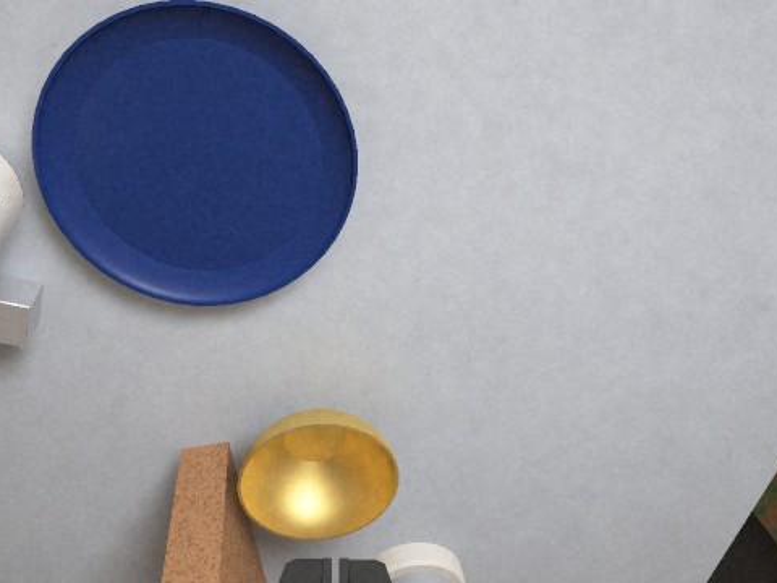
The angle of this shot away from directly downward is 32°.
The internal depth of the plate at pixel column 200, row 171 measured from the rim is 10 millimetres.
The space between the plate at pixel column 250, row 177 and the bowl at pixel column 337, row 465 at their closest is 84 millimetres.
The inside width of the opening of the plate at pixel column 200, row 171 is 172 millimetres.
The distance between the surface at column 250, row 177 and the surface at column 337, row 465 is 234 millimetres.
